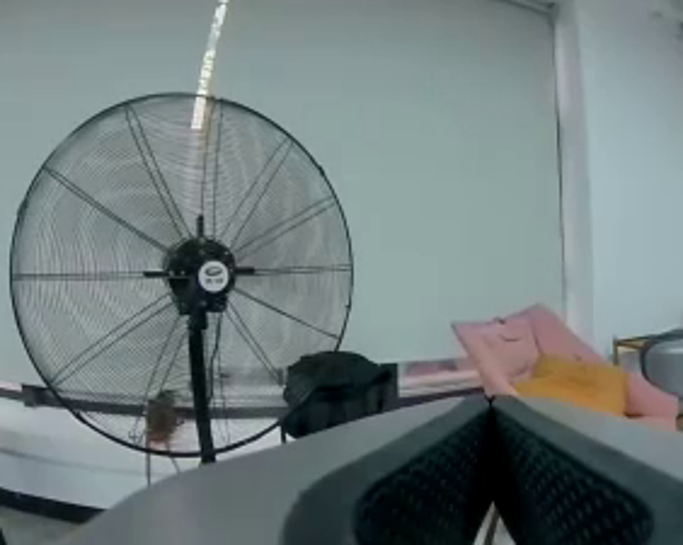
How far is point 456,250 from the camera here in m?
1.597

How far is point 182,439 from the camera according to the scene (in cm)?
149.4

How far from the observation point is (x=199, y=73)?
1.538 meters

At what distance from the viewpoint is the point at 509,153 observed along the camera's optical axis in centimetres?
157.8

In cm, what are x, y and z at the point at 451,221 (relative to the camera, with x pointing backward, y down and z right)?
(-159.1, -22.6, 48.4)

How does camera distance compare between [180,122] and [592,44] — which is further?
[592,44]

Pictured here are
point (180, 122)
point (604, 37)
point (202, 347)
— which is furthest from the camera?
point (604, 37)

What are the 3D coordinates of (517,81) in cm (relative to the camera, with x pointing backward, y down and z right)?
(-156.2, -99.6, 84.5)

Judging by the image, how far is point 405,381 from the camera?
1.713 meters

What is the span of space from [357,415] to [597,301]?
1.176 metres

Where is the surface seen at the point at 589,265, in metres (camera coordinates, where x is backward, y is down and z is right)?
(-1.443, -0.005, 1.139)

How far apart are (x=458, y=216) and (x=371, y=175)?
17.13 inches

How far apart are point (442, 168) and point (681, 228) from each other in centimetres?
144.4

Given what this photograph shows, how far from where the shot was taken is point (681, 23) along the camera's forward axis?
1.336 metres

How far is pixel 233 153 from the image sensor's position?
88.7 centimetres

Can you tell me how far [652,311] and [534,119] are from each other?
48.23 inches

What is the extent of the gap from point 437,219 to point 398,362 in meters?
0.656

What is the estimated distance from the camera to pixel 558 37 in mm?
1525

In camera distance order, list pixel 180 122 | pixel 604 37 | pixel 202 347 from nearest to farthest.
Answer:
pixel 180 122 < pixel 202 347 < pixel 604 37

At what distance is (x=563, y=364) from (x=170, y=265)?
1300 mm

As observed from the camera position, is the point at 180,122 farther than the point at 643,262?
No

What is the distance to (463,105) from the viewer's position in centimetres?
156.3
